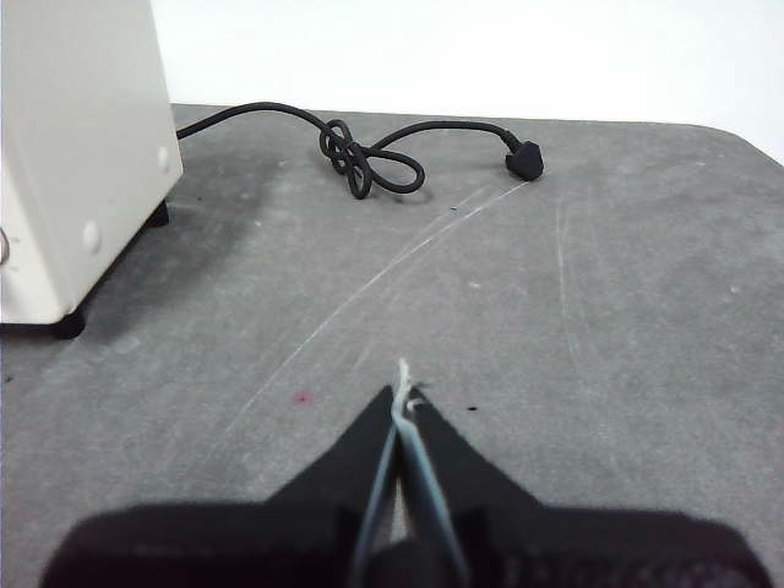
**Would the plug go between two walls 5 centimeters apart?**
Yes.

